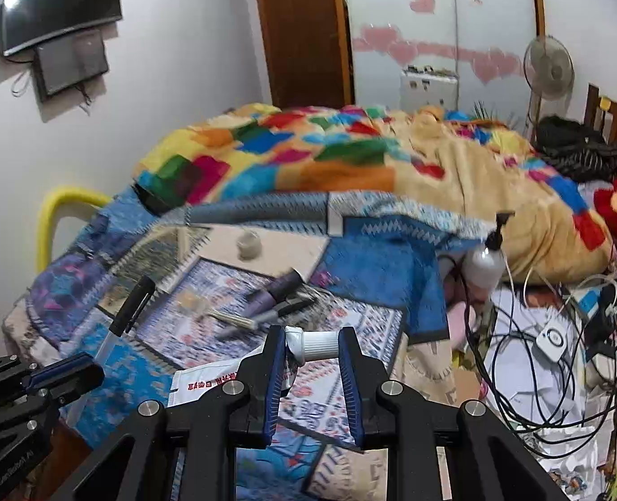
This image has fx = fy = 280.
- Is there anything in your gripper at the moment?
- Yes, a white tube with a ridged white cap is between my jaws.
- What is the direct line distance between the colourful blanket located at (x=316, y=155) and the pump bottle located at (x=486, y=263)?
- around 15.3 in
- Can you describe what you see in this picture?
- A patterned patchwork cloth with tubes, a pen-like item and other small things on it lies in front of my gripper, with tangled cables and a pump bottle to the right and a colourful blanket, a fan and a heart-decorated cabinet behind.
